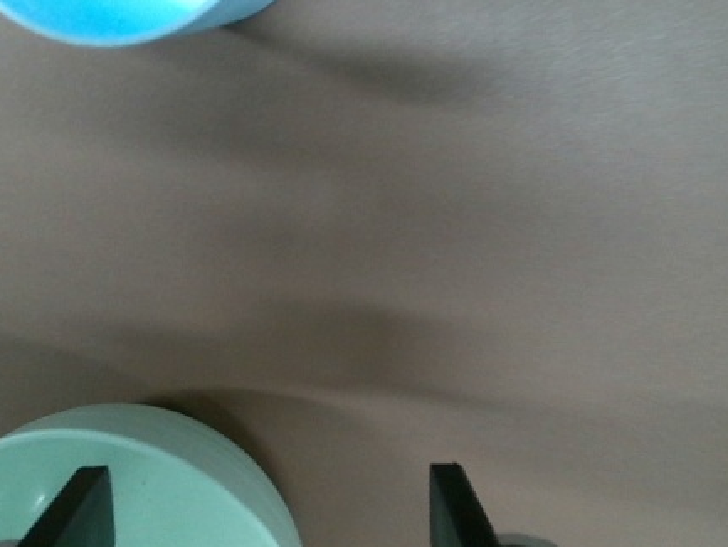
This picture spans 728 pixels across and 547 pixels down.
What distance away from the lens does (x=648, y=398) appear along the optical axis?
223mm

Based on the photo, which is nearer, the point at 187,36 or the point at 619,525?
the point at 187,36

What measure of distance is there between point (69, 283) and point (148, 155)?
58 millimetres

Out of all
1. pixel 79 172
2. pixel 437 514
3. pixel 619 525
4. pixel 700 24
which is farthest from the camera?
pixel 619 525

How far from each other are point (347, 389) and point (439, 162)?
0.086 meters

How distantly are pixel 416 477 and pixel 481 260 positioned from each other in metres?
0.085

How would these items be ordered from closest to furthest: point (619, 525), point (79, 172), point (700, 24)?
1. point (700, 24)
2. point (79, 172)
3. point (619, 525)

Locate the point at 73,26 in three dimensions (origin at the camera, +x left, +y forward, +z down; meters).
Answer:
(0.064, 0.136, -0.054)

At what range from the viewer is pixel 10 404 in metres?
0.248

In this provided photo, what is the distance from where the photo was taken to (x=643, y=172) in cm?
20.2

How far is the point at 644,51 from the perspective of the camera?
191 millimetres

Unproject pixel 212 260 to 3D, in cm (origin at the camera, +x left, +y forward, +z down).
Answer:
(5.3, 22.3, -0.5)

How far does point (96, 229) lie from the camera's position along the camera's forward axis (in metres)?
0.223

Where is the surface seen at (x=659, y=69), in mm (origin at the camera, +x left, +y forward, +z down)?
(-86, 192, -59)

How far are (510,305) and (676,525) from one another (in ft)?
0.327

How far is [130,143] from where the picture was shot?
21.3 centimetres

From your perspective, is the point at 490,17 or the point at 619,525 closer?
the point at 490,17

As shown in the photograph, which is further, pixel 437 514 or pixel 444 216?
pixel 444 216

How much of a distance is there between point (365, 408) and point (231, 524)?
0.068 metres

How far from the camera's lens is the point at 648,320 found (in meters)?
0.215

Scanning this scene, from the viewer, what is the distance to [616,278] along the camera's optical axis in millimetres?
212

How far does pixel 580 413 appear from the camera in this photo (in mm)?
227

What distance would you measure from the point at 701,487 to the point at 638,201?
0.103 metres
